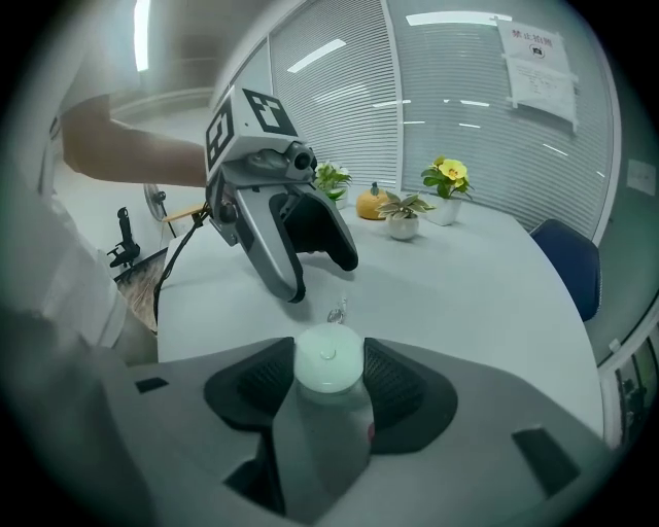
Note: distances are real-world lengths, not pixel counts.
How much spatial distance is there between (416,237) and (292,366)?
29.8 cm

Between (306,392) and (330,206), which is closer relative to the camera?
(306,392)

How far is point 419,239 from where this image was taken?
0.27 metres

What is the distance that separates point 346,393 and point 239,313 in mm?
138

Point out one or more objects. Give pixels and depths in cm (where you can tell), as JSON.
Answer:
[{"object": "ring", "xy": [335, 314]}, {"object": "tape measure", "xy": [327, 360], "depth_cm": 10.5}]

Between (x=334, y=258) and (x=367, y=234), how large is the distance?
0.15 meters

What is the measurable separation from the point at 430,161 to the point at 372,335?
88.5 centimetres

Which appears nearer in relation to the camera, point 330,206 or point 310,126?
point 330,206

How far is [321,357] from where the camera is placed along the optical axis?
0.11m

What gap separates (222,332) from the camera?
0.14 metres

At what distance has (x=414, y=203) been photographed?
22.5 centimetres

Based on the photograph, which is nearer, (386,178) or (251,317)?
(251,317)

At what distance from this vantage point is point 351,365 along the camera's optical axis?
101mm

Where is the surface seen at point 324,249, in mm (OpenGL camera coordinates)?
(-4, 16, -188)

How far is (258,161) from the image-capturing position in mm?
112

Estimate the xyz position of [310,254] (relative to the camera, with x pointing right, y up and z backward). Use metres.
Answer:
(-0.029, 0.014, -0.256)

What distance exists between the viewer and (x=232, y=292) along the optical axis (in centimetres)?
19.0

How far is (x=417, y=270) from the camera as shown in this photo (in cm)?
19.8
